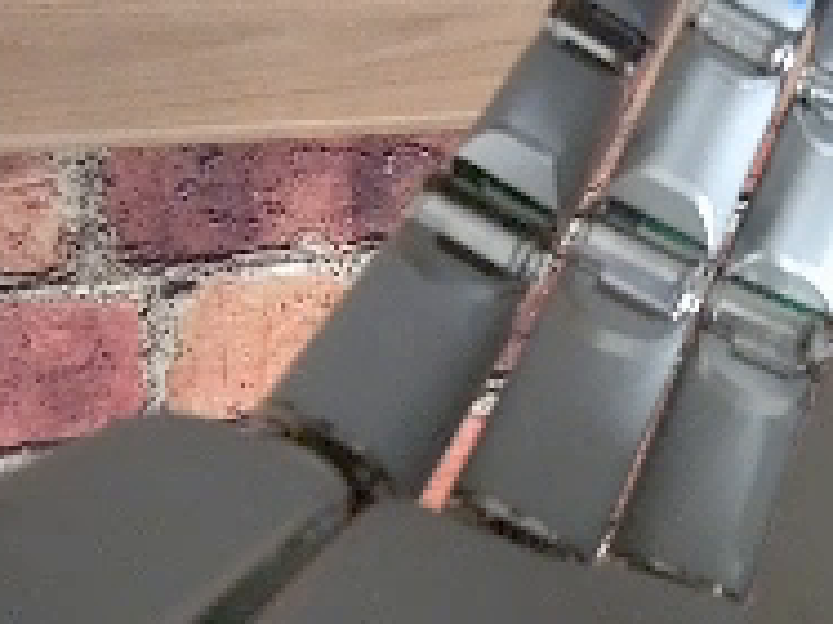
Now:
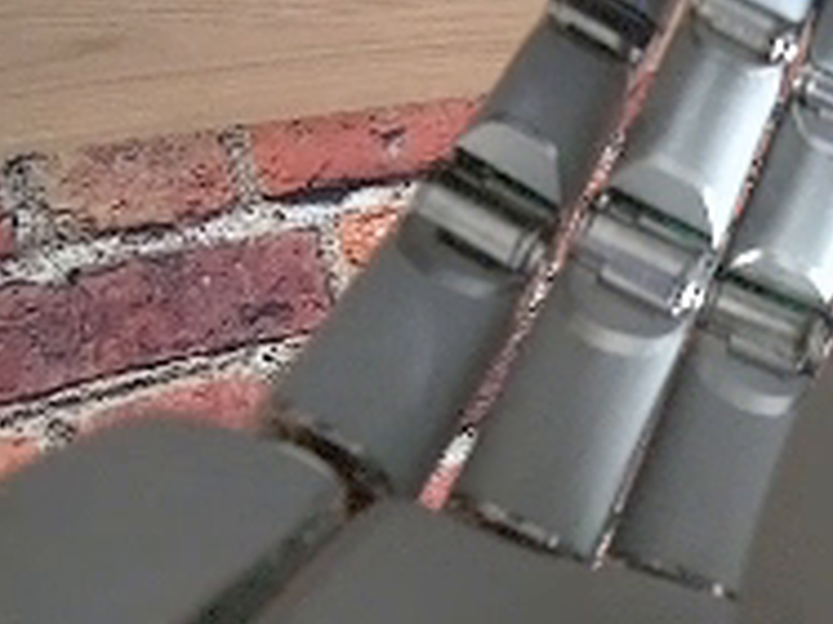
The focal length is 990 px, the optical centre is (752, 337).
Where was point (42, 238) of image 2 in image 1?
hidden
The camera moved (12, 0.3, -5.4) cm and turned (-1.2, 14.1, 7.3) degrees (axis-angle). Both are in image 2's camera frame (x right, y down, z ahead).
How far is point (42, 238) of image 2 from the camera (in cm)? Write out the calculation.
In image 1: hidden, so can't triangulate
Depth by eye: about 49.1 cm
